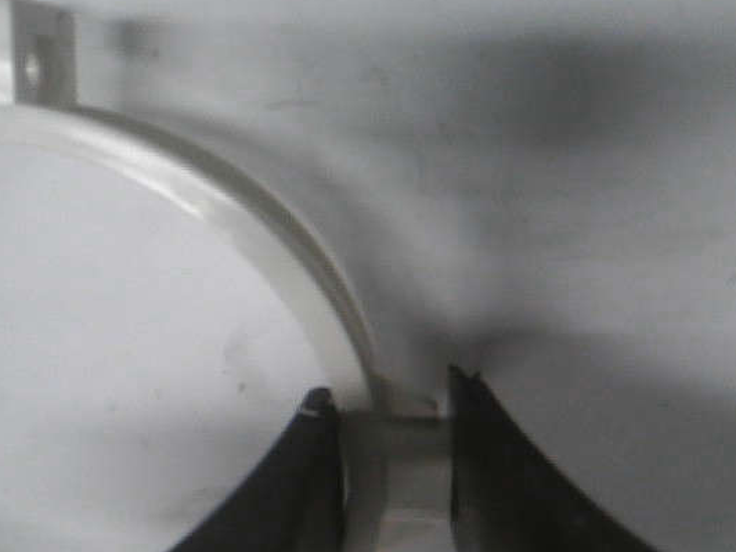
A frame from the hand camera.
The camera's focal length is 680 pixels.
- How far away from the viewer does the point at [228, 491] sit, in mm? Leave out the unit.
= 147
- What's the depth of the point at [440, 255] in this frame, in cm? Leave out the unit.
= 13.5
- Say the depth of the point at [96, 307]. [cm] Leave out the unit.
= 14.2
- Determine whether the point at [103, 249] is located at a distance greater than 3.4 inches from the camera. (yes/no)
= Yes
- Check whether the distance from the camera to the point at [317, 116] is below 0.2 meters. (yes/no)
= Yes
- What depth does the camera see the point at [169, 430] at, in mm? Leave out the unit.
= 146
